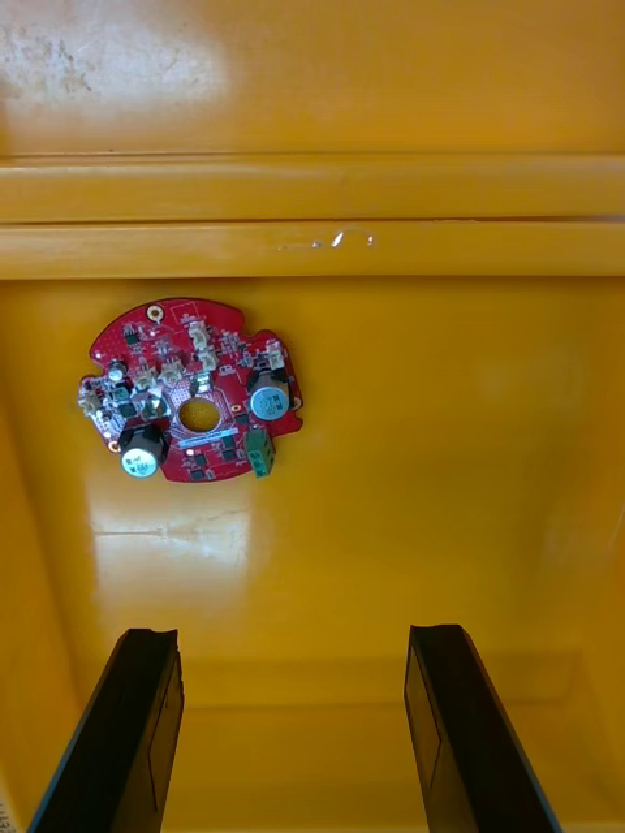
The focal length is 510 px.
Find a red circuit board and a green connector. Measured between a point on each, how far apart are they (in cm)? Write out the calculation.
Red circuit board: at (146, 345), depth: about 20.8 cm
Green connector: at (259, 447), depth: about 22.3 cm
Offset in the image plane: about 6.2 cm
Depth offset = 22.3 - 20.8 = 1.5 cm
Distance = sqrt(offset in the image plane^2 + depth offset^2) = sqrt(6.2^2 + 1.5^2) = 6.4 cm
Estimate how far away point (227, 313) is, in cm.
20.2
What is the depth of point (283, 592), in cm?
27.6
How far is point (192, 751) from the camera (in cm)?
29.6
